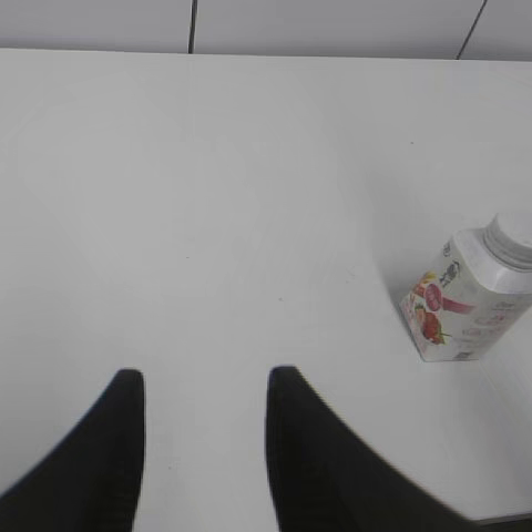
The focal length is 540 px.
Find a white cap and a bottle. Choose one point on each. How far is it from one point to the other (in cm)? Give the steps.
White cap: at (517, 237), depth ≈ 34.3 cm
Bottle: at (489, 274), depth ≈ 35.5 cm
Difference across the image ≈ 2.6 cm
Depth difference = 35.5 - 34.3 = 1.2 cm
Straight-line distance = √(difference across the image² + depth difference²) = √(2.6² + 1.2²) = 2.9 cm
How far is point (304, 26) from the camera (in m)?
0.699
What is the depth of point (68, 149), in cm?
54.8
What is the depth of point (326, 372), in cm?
40.1
